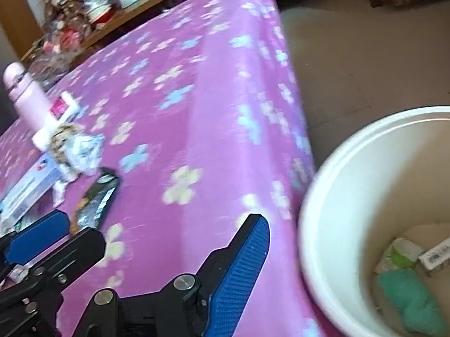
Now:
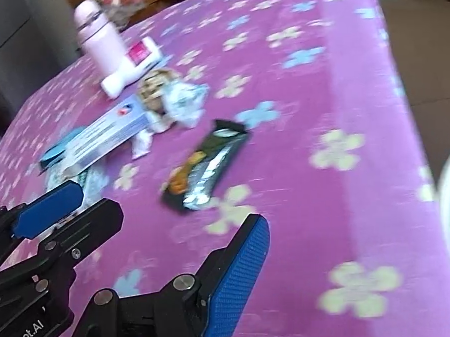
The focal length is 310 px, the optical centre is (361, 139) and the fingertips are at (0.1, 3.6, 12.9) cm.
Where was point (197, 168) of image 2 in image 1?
[86, 213]
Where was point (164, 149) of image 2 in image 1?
[73, 197]
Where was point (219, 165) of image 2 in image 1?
[104, 208]
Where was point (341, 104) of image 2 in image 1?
[192, 140]
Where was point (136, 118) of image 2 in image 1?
[50, 171]
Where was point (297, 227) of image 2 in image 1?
[147, 260]
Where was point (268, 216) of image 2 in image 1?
[131, 250]
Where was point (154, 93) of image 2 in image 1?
[60, 148]
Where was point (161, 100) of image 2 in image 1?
[65, 154]
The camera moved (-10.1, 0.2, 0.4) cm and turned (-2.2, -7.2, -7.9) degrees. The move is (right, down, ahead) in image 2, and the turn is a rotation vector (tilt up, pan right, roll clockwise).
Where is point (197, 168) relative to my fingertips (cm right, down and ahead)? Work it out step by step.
In image 1: (86, 213)
Lens distortion: too large to triangulate
Depth: about 20.6 cm
Right of the camera: about -12.2 cm
Down from the camera: about 2.2 cm
Offset = (right, down, depth) - fingertips = (-12.2, 2.2, 20.6) - (0.1, 3.6, 12.9) = (-12.3, -1.4, 7.7) cm
If I closed now, would that point be between the fingertips? no
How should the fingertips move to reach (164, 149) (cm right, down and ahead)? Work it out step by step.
In image 1: (73, 197)
Lens distortion: too large to triangulate
Depth: about 26.8 cm
Right of the camera: about -20.1 cm
Down from the camera: about 1.0 cm
Offset = (right, down, depth) - fingertips = (-20.1, 1.0, 26.8) - (0.1, 3.6, 12.9) = (-20.2, -2.6, 13.9) cm
If I closed now, would that point be between the fingertips? no
